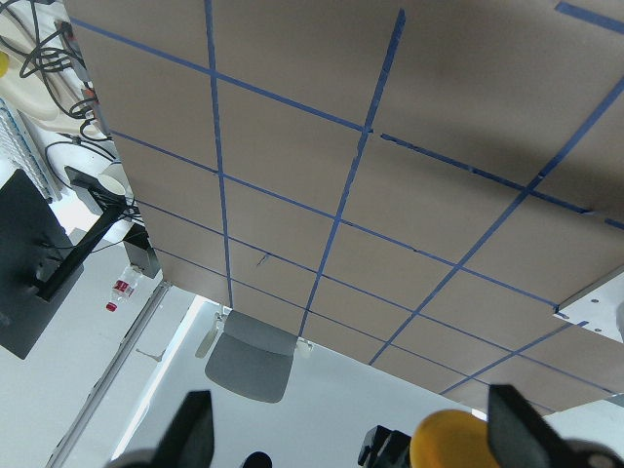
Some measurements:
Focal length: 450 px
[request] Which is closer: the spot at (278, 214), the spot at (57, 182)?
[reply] The spot at (278, 214)
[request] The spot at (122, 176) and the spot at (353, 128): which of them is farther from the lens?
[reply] The spot at (122, 176)
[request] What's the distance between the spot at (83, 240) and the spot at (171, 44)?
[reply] Roughly 776 mm
